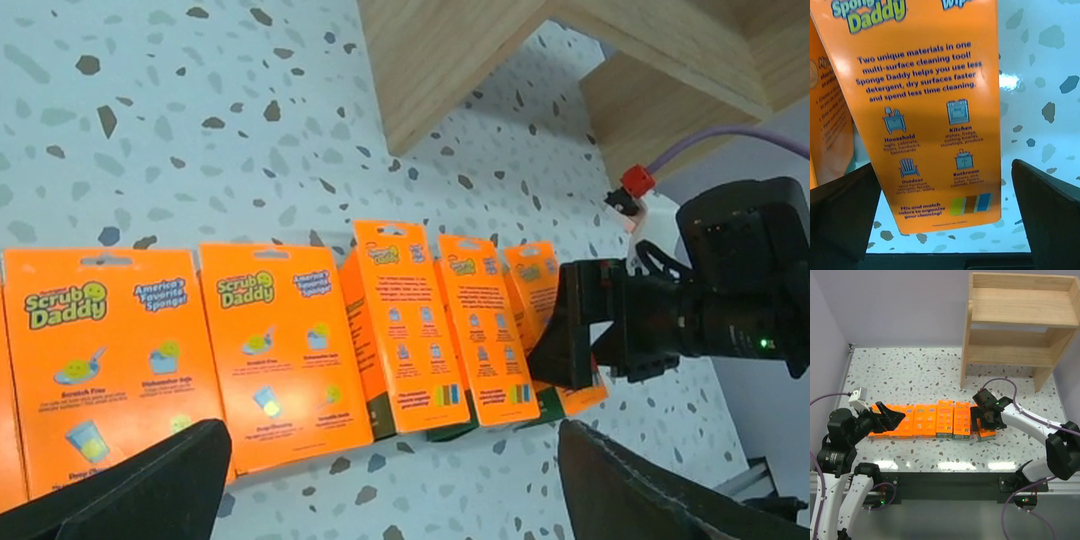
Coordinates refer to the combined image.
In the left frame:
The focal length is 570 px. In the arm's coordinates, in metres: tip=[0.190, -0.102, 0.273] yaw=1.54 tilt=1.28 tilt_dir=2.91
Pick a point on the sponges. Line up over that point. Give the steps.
Sponges: at (289, 351)
Spot straight below the gripper: (163, 504)
Error right in the picture ≈ 0.057 m
Error up in the picture ≈ 0.100 m
Picture right, in the arm's axes = (cos(yaw), sin(yaw)) = (cos(1.54), sin(1.54)) = (0.031, 1.000)
Picture up, in the arm's axes = (-sin(yaw), cos(yaw)) = (-1.000, 0.031)
Move = error right · picture right + error up · picture up = 0.057 · (0.031, 1.000) + 0.100 · (-1.000, 0.031) = (-0.098, 0.060) m
Goal = tip + move = (0.190, -0.102) + (-0.098, 0.060) = (0.092, -0.042) m
Distance to move = √((-0.098)² + 0.060²) = 0.115 m
Lined up to begin with (within 0.02 m)? 0.115 ≥ 0.02, so no
